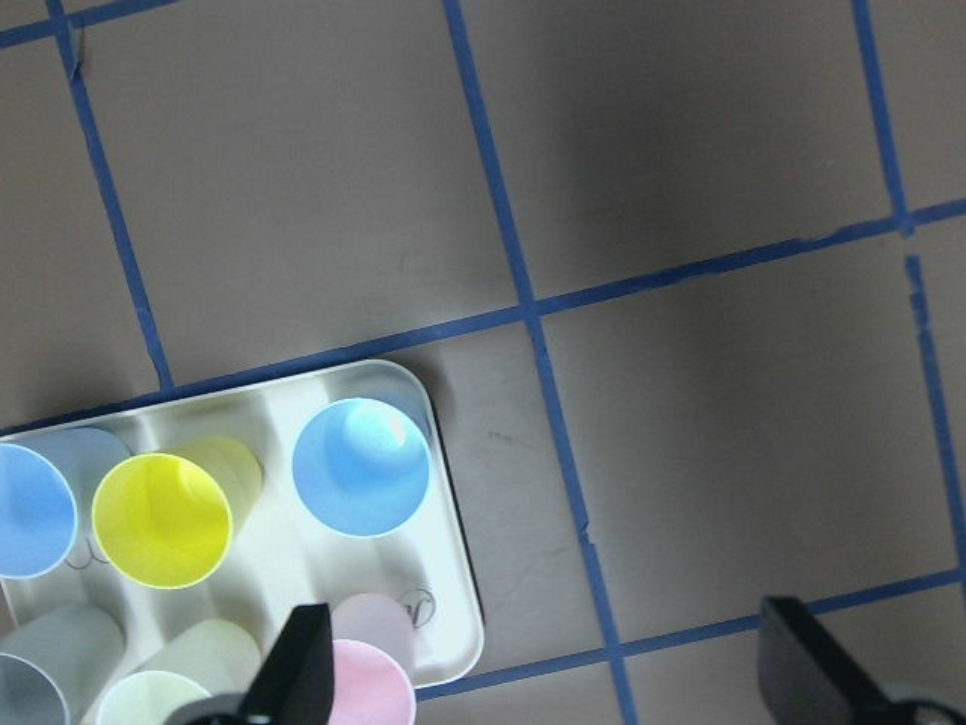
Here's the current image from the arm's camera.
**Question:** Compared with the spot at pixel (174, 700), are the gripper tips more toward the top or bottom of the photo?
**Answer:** Top

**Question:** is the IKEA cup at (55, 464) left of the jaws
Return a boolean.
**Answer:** True

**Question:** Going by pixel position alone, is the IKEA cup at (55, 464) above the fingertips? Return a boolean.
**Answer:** True

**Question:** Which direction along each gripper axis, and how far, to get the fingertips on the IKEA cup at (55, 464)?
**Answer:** Left 0.248 meters, then down 0.021 meters, then forward 0.215 meters

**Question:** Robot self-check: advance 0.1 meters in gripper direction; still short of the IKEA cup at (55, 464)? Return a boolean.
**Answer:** True

